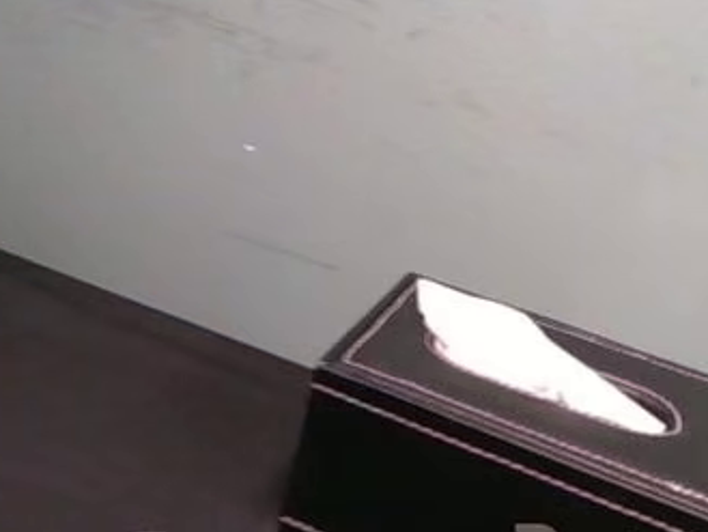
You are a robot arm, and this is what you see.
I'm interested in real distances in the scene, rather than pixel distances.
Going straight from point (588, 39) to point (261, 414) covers 38.4 cm.
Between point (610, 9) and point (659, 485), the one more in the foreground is point (659, 485).
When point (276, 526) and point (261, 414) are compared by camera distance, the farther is point (261, 414).
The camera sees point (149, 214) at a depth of 84.2 cm.
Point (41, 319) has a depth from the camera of 51.6 cm.
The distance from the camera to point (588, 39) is 65.3 cm.
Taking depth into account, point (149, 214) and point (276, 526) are 50.9 cm apart.
